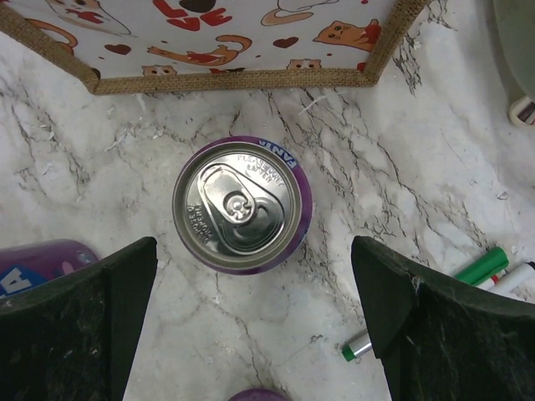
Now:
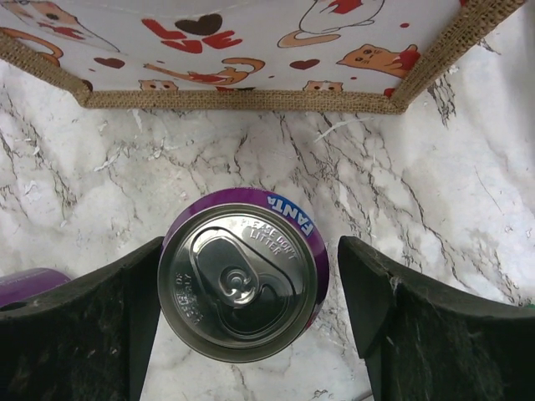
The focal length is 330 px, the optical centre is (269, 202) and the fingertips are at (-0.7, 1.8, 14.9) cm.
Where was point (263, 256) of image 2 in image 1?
[257, 183]
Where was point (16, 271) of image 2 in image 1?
[36, 243]
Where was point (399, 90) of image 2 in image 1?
[369, 63]
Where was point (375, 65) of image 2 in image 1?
[346, 41]
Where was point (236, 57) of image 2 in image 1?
[227, 34]
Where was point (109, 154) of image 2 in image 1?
[117, 135]
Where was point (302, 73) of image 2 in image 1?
[284, 52]
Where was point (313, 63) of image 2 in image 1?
[292, 41]
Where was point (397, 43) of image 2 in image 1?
[361, 18]
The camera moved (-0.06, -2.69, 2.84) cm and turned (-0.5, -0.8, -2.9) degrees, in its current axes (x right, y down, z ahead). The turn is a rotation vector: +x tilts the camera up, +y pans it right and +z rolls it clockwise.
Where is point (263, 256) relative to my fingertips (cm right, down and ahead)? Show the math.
Match in image 1: (257, 183)
Lens distortion: small
With the camera's turn undone = (257, 183) rotated by (0.5, 0.8, 2.9) degrees = (263, 180)
Disparity in y = 180 − 256 = -76 px
Pixels from centre = 180 − 202 = -22 px
Depth = (focal length × move down − pixels from centre × move ahead) / disparity = (330 × (-2.69) − (-22) × 2.84) / (-76) = (-887.7 − (-62.48)) / (-76) = -825.22 / (-76) = 10.9 cm
Right of the camera = (x − centre x) × depth / focal length = (263 − 269) × 10.9 / 330 = -0.2 cm
Down from the camera = (y − centre y) × depth / focal length = (256 − 202) × 10.9 / 330 = 1.8 cm
From the fingertips = (right, down, depth) − fingertips = (-0.2, 1.8, 10.9) − (-0.7, 1.8, 14.9) = (0.5, 0.0, -4.0) cm
Would closing now pinch that exact spot? no
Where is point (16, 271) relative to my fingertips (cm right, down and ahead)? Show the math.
Match in image 1: (36, 243)
Lens distortion: small
With the camera's turn undone = (36, 243) rotated by (0.5, 0.8, 2.9) degrees = (41, 228)
Disparity in y = 228 − 271 = -43 px
Pixels from centre = 228 − 202 = 26 px
Depth = (focal length × move down − pixels from centre × move ahead) / disparity = (330 × (-2.69) − 26 × 2.84) / (-43) = (-887.7 − 73.84) / (-43) = -961.54 / (-43) = 22.4 cm
Right of the camera ≈ -17.4 cm
Down from the camera ≈ 4.8 cm
From the fingertips = (right, down, depth) − fingertips = (-17.4, 4.8, 22.4) − (-0.7, 1.8, 14.9) = (-16.7, 3.0, 7.5) cm
Would closing now pinch that exact spot? no
